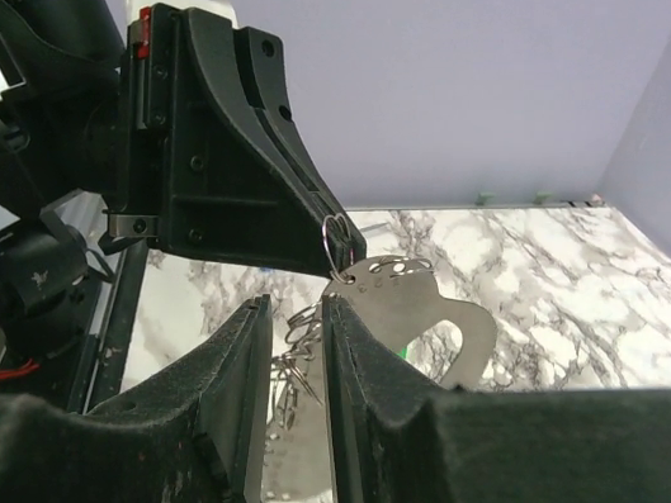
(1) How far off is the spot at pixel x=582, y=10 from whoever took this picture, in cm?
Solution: 66 centimeters.
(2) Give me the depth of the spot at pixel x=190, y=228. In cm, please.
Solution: 20 centimeters.
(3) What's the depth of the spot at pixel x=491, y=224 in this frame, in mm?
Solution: 729 millimeters.
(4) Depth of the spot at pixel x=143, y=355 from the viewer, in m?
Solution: 0.49 meters.
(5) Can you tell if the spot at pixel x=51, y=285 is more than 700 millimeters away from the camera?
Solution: No.
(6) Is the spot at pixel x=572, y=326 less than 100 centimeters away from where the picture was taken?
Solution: Yes.
